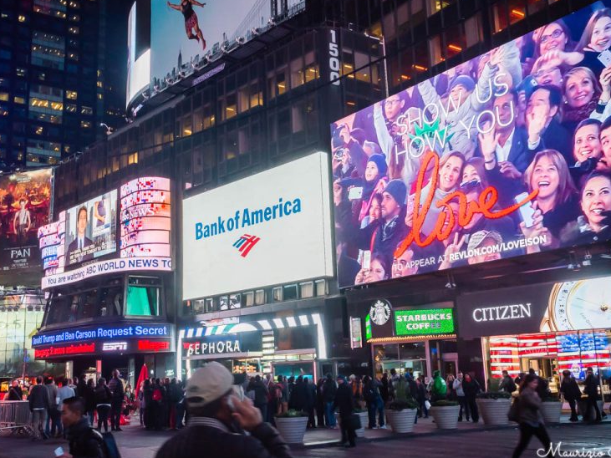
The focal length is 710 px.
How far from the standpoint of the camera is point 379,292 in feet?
136

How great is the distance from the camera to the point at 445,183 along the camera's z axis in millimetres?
36350

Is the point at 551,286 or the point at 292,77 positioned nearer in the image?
the point at 551,286

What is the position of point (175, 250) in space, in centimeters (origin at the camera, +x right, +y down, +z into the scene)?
(-977, 160, 5265)

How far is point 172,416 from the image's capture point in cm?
2724

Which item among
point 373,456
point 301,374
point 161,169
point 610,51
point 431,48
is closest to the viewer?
point 373,456

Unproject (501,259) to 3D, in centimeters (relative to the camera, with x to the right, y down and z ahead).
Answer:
(901, 140, 3365)

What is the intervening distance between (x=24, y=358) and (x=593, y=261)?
4933 cm

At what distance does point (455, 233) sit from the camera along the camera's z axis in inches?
1397

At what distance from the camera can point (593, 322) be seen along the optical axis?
3196 cm

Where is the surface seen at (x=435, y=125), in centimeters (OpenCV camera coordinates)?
(668, -536, 3731)

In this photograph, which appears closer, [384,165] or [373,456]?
[373,456]

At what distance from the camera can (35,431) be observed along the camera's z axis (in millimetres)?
23513

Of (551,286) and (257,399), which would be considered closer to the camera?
(257,399)

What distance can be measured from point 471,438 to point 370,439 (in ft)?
9.19

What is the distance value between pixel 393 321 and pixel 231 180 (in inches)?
739

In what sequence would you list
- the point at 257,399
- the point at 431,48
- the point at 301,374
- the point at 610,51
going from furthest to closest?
the point at 431,48
the point at 301,374
the point at 610,51
the point at 257,399

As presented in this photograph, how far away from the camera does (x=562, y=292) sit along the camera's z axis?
33111 mm

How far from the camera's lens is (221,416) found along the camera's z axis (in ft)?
11.3

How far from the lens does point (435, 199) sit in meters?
36.6

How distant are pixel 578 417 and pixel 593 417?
95.9 inches

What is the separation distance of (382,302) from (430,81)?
12072 millimetres

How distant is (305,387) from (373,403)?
2.49m
